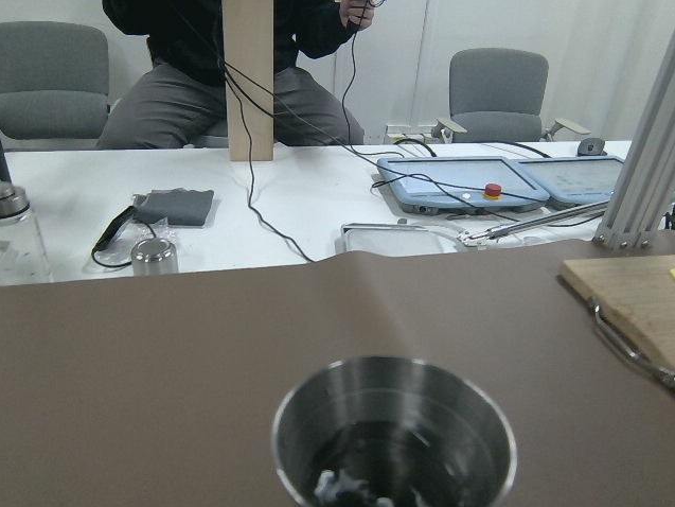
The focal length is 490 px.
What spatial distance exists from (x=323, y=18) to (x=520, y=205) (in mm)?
759

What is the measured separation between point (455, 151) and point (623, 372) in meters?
0.869

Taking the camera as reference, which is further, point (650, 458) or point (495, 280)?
point (495, 280)

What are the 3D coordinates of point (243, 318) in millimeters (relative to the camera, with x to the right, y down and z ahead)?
(-85, 59, 446)

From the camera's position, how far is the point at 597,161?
113.1 centimetres

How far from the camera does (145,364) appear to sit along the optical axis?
1.282 ft

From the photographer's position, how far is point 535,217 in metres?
0.834

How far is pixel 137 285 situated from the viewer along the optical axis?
0.479 m

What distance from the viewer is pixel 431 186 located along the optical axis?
93.3cm

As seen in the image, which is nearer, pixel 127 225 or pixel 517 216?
pixel 127 225

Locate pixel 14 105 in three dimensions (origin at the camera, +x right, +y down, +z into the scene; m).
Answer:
(-1.192, -0.546, 1.812)

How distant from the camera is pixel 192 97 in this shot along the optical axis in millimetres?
1260

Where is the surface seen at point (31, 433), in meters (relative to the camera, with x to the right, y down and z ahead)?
(-0.206, 0.121, 0.329)

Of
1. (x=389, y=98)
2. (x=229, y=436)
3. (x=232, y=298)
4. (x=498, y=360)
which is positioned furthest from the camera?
(x=389, y=98)

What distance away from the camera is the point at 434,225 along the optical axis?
847 millimetres

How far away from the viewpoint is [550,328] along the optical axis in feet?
1.517

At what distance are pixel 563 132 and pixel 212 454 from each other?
2104mm

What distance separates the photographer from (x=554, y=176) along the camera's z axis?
3.392 ft

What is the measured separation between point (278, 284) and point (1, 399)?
0.243 m

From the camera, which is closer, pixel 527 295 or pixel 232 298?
pixel 232 298

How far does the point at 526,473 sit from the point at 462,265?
0.259 metres

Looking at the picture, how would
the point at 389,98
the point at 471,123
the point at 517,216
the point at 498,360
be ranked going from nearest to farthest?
the point at 498,360
the point at 517,216
the point at 471,123
the point at 389,98

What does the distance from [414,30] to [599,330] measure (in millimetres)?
2128
